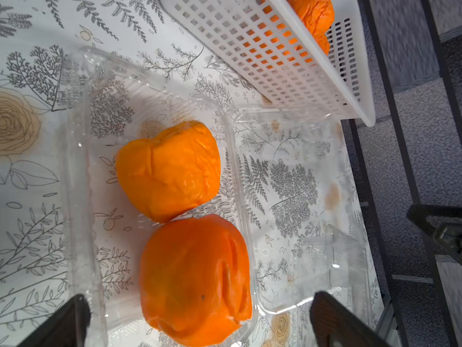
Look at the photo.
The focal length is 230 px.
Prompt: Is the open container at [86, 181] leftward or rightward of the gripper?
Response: Left

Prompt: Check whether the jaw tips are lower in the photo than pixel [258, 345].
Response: No

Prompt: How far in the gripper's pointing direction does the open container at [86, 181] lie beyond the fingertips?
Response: Around 3.2 in

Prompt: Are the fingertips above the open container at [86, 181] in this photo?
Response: No

